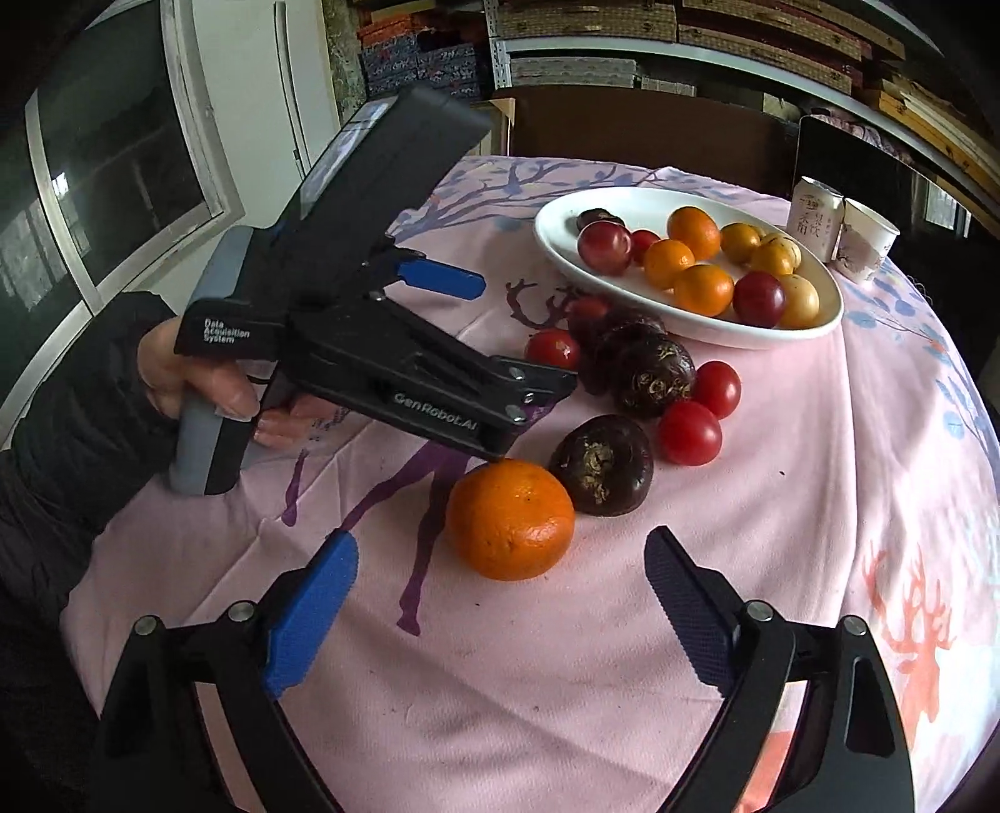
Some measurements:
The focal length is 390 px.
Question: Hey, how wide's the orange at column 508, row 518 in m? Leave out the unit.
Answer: 0.043

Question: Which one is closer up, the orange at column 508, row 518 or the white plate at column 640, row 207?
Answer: orange

